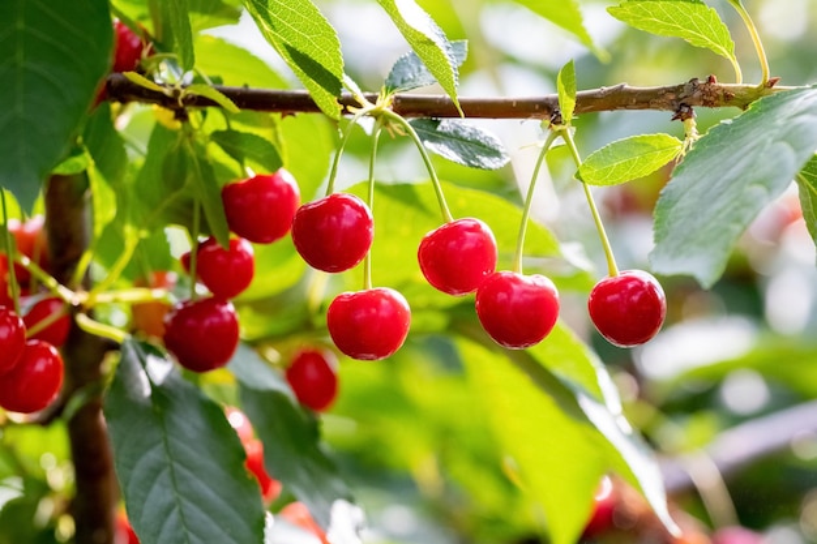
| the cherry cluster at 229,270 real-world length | 0.06 m |
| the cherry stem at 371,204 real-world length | 0.05 m |
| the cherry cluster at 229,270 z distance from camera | 0.47 m |
